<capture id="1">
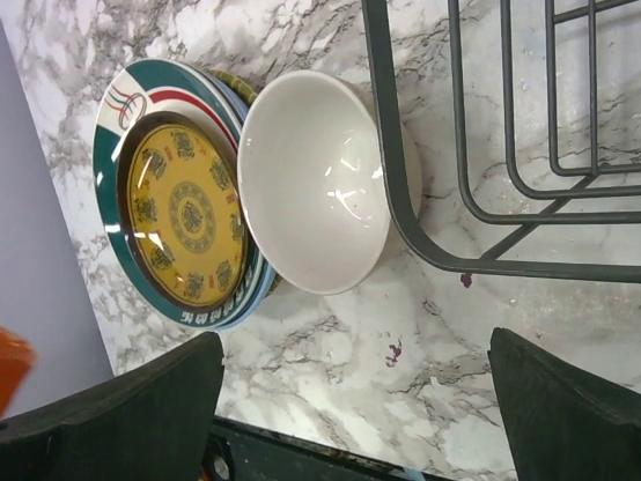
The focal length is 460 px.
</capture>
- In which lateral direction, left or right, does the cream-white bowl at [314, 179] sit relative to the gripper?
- left
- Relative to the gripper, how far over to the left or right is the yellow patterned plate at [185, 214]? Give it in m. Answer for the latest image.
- 0.139 m to the left
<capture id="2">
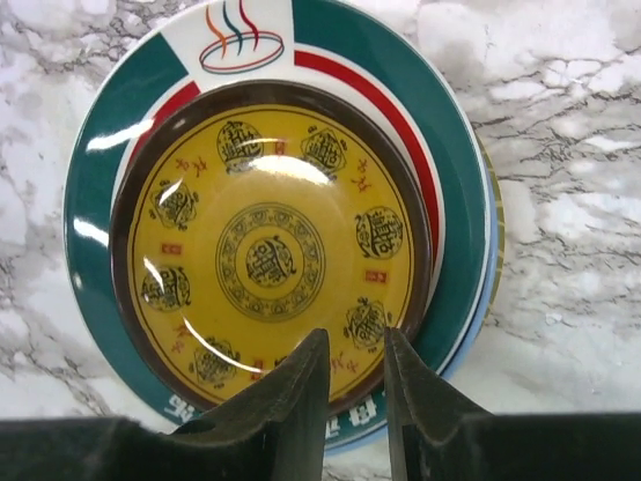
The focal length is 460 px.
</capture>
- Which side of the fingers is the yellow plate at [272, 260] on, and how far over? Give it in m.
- 0.040 m to the left
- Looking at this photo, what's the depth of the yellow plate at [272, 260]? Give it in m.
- 0.209 m
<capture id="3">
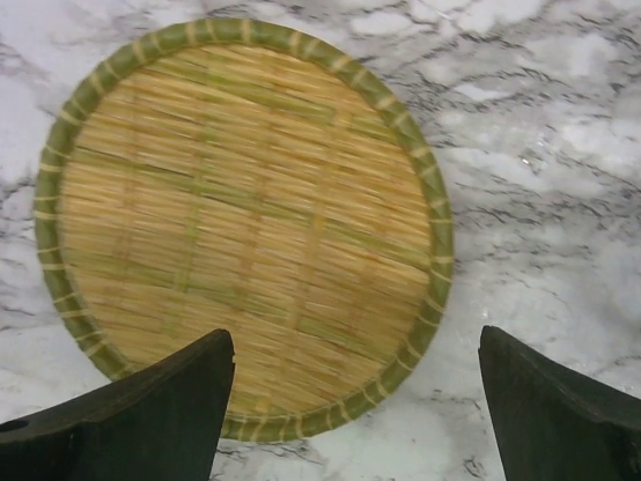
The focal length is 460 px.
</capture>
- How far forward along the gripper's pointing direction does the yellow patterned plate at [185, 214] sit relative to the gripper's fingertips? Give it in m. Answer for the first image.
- 0.186 m
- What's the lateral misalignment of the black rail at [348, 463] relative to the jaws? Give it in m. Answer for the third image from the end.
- 0.014 m to the left
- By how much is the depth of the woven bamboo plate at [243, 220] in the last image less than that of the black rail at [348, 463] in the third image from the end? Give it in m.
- 0.181 m
